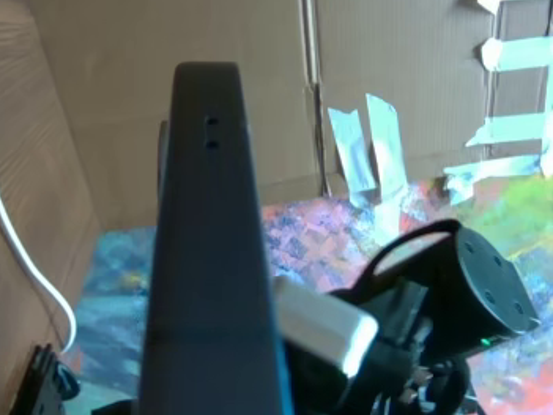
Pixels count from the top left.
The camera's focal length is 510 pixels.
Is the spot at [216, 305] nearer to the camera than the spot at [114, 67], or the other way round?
spot at [216, 305]
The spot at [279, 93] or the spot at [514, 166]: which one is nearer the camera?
spot at [279, 93]
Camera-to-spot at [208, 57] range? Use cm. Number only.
85.9
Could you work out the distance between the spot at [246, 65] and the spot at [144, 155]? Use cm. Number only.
24.2
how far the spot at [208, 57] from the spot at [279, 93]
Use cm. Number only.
13.7
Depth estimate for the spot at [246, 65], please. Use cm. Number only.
87.4
